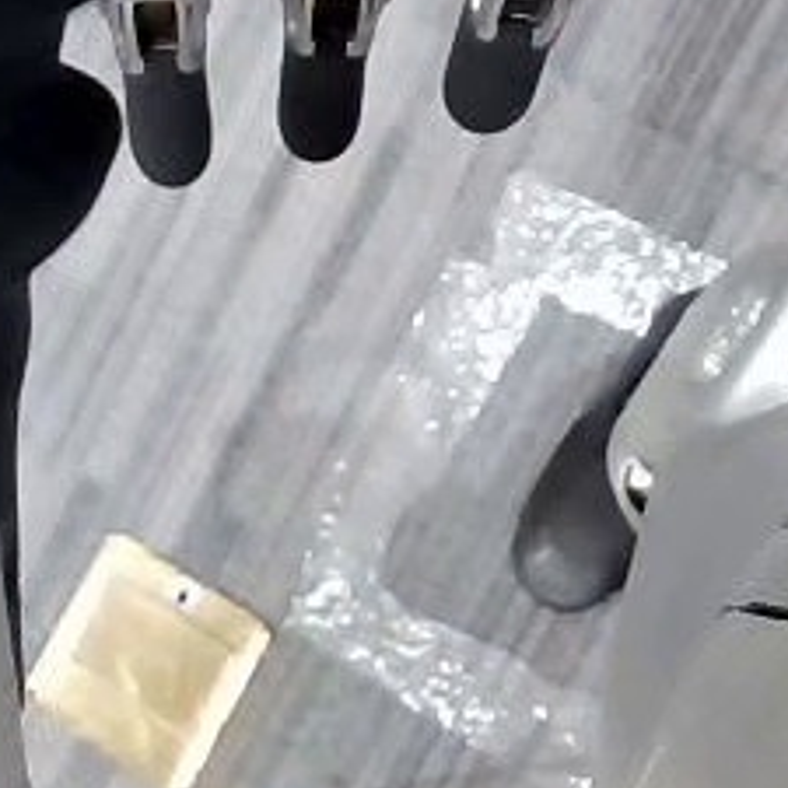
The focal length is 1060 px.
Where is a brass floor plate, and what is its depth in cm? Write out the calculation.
Position in the image: (148, 660)
Opposite edges: (64, 617), (231, 714)
Size in pixels = √((231 - 64)² + (714 - 617)²) = 193 px
Physical size ≈ 10.5 cm
Depth = focal length · physical size / size in pixels = 1060 · 10.5 / 193 = 57.7 cm
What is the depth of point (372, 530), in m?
0.58
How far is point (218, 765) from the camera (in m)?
0.57
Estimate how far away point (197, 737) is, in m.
0.57
